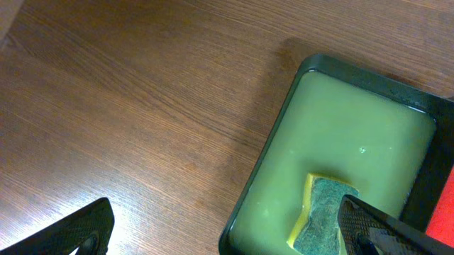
Judging by the photo, is the sponge near (314, 239) more to the left or more to the right than the dark green tray near (435, 105)? Left.
Which vertical direction in the image leads the gripper toward the sponge near (314, 239)? Down.
To be placed on the dark green tray near (435, 105), does the sponge near (314, 239) have to go down or up in the frame? Up.
